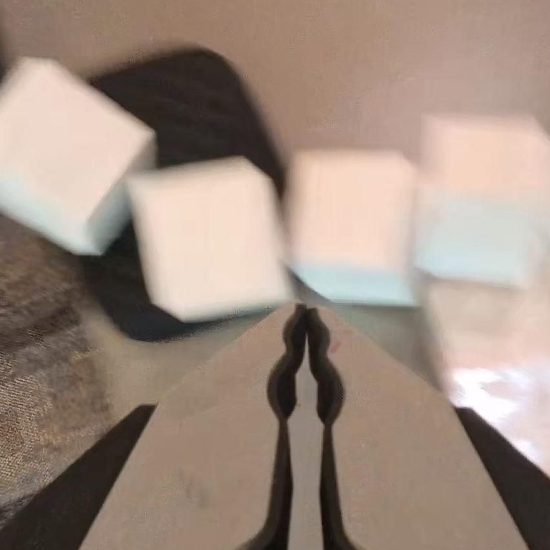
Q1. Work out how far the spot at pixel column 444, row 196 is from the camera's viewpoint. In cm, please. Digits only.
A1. 22.8

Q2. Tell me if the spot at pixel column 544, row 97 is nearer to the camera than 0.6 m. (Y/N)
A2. Y.

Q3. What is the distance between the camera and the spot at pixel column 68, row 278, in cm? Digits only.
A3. 126.1

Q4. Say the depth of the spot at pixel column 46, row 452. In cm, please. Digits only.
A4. 104.9

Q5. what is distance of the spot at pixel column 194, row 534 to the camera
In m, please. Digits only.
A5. 0.068

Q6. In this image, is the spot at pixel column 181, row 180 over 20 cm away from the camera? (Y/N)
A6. Y.

